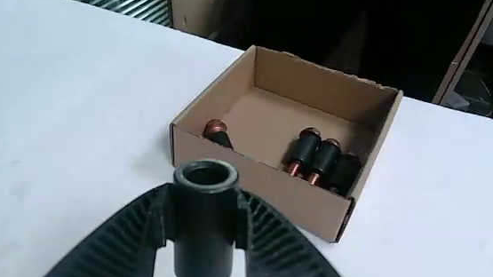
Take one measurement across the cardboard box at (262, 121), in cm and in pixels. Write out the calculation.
True size: about 15.2 cm
Edge pixels: (201, 94), (370, 169)
Apparent size = sqrt((370 - 201)^2 + (169 - 94)^2) = 185 px
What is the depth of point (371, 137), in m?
0.388
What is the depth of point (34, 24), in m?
0.532
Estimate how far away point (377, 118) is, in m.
0.387
